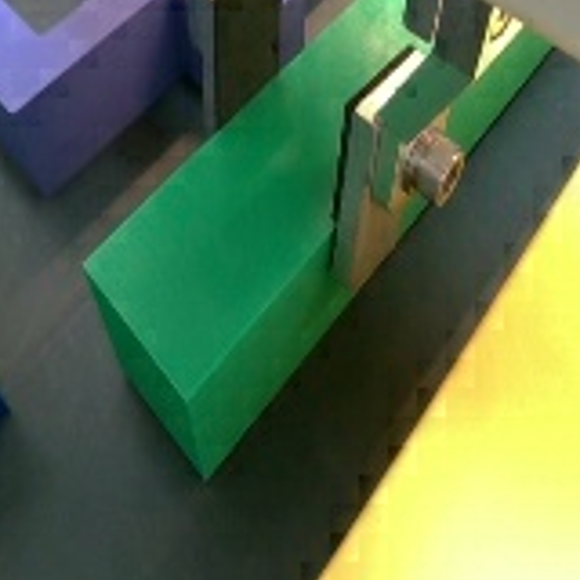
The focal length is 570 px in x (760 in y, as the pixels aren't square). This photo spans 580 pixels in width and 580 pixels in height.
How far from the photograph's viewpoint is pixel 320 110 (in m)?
0.147

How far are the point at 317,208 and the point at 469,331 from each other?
63 mm

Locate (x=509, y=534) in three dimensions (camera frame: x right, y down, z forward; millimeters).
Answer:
(35, 29, 91)

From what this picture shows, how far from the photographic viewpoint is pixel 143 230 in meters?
0.129

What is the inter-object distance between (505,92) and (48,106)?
149 mm

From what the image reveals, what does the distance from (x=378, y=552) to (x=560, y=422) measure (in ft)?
0.121

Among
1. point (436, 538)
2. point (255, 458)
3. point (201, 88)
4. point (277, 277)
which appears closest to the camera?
point (436, 538)

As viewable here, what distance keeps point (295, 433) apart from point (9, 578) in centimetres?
7.7

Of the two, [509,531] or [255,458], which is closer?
[509,531]

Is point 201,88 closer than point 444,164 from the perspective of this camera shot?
No

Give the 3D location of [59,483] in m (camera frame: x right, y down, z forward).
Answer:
(-0.061, 0.038, 0.146)

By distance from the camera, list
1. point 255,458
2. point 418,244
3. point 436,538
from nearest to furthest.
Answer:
point 436,538, point 255,458, point 418,244

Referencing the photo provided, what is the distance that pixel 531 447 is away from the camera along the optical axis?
9.7 cm

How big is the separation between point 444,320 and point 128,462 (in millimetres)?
95

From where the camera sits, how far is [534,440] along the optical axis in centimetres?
9.7

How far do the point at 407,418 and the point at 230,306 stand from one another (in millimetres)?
62

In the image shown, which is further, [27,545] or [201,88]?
[201,88]

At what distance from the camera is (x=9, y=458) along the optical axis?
0.487ft

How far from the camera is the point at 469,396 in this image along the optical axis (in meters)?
0.100

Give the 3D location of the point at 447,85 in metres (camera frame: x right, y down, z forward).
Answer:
(0.028, -0.028, 0.104)

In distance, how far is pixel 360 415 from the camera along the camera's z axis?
0.157 metres

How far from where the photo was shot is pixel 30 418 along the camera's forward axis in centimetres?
15.3

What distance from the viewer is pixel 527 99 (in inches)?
8.29
